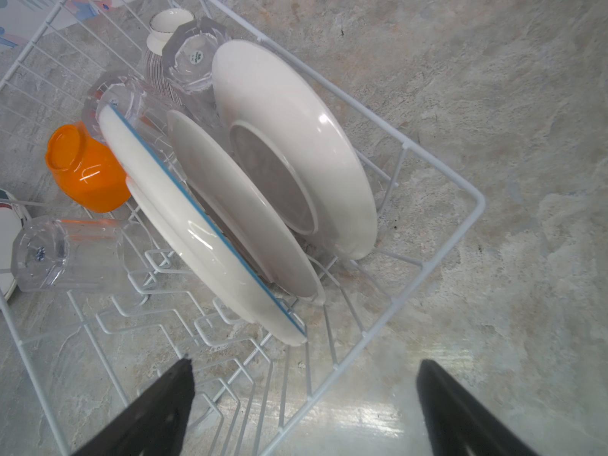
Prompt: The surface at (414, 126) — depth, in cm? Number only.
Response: 27.5

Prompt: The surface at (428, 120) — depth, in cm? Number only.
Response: 27.3

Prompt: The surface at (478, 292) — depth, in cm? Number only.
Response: 23.7

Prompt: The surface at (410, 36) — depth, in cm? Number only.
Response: 29.2

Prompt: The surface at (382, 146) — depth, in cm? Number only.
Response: 28.1

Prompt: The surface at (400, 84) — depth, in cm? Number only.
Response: 28.6

